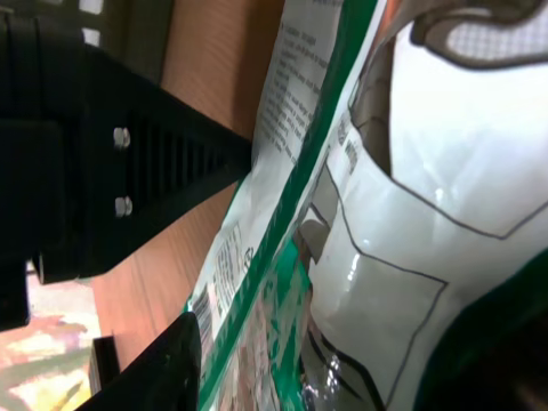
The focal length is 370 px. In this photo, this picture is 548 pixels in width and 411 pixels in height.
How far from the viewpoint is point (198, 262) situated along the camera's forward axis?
216 millimetres

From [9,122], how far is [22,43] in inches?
0.63

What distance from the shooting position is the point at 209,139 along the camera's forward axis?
13.8cm

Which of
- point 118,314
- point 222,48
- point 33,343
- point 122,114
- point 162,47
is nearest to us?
point 122,114

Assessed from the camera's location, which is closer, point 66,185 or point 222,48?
point 66,185

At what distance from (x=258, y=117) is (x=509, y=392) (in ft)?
0.404

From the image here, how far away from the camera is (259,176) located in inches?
5.64

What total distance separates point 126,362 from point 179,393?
1.105 ft

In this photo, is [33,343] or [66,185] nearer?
[66,185]

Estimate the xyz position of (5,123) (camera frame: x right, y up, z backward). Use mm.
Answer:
(-55, 17, -76)

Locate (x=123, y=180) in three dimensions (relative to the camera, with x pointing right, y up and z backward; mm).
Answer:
(-45, 7, -112)

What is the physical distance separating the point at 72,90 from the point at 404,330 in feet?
0.284

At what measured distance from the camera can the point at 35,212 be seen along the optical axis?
0.087 metres

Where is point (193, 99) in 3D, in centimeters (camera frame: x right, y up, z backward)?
(-4.9, 6.4, -22.5)

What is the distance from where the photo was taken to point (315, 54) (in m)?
0.115

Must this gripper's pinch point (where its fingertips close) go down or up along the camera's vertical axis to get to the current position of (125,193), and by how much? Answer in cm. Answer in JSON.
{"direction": "up", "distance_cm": 3.8}

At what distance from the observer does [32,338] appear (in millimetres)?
829

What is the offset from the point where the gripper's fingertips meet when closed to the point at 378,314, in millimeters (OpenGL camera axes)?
(18, 16, 31)

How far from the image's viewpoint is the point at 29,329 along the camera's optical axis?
81.1 centimetres

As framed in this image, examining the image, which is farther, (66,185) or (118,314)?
(118,314)

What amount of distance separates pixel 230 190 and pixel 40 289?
78.6cm

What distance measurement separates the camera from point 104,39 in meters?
0.242

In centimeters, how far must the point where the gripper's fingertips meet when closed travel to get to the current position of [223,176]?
7.3

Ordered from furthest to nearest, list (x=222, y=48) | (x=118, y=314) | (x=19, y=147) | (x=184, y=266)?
1. (x=118, y=314)
2. (x=184, y=266)
3. (x=222, y=48)
4. (x=19, y=147)

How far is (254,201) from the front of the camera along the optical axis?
143 millimetres

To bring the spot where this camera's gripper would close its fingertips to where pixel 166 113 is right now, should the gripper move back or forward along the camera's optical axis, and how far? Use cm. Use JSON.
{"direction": "forward", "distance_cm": 2.4}
